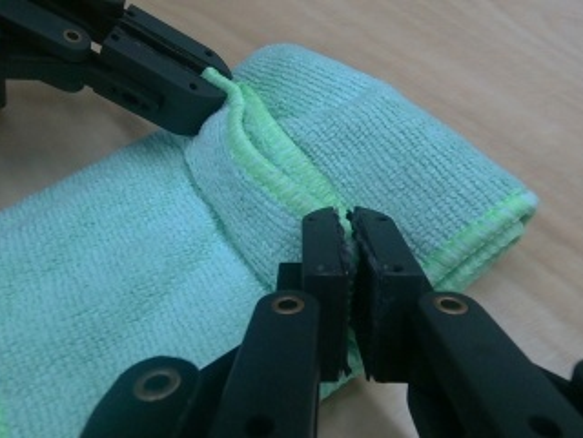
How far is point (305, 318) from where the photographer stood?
0.065m

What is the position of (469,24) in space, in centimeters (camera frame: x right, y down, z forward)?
(8.4, -9.2, 18.2)

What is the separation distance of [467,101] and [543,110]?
0.093 feet

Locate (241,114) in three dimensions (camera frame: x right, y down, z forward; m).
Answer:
(-0.016, -0.033, 0.126)

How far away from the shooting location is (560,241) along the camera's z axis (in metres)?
0.118

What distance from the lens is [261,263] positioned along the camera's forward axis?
0.105 m

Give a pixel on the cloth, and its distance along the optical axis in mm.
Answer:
[108, 254], 115 mm

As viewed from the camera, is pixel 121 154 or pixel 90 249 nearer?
pixel 90 249

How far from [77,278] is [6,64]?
62mm

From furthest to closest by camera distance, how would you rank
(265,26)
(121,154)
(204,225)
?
(265,26) > (121,154) > (204,225)

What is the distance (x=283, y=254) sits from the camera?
0.100 m

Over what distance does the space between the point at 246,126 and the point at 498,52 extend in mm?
122

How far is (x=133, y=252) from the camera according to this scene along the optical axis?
11.6 centimetres

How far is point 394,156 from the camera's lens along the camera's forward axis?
0.333ft

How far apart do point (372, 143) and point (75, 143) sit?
5.40 inches

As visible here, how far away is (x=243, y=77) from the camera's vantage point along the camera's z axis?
149 millimetres

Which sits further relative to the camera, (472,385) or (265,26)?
(265,26)

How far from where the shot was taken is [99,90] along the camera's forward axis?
0.431 ft
